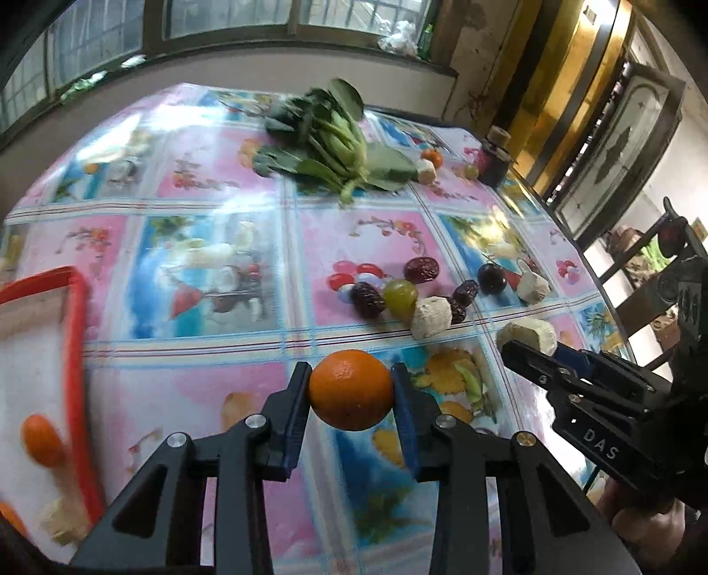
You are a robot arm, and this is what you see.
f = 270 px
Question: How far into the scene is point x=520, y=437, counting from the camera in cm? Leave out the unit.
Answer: 6.1

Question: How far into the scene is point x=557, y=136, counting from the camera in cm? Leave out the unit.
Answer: 80.6

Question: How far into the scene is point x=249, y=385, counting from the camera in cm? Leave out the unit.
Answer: 14.2

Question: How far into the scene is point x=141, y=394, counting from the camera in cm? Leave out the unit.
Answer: 12.2

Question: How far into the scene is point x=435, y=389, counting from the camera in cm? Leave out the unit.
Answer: 16.2

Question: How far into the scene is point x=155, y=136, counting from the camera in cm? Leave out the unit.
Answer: 20.8

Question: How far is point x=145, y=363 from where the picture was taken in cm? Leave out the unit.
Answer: 13.2

